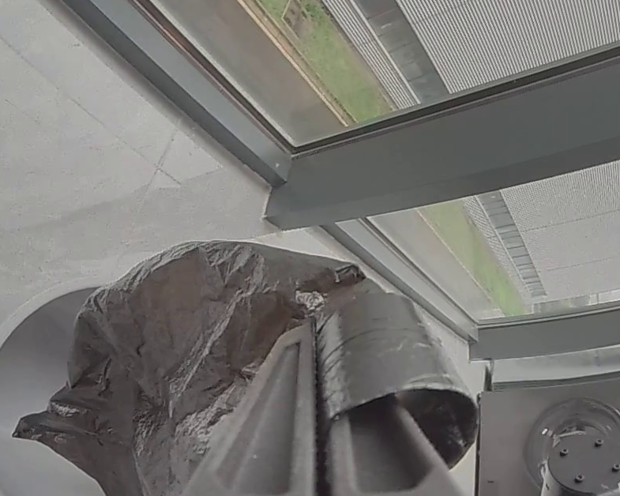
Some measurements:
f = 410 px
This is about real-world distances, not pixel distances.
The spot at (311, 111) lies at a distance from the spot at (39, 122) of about 46.8cm.
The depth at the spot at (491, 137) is 59.7cm.
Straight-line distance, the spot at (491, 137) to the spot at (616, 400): 160.2cm.
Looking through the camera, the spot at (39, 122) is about 47.2cm away.
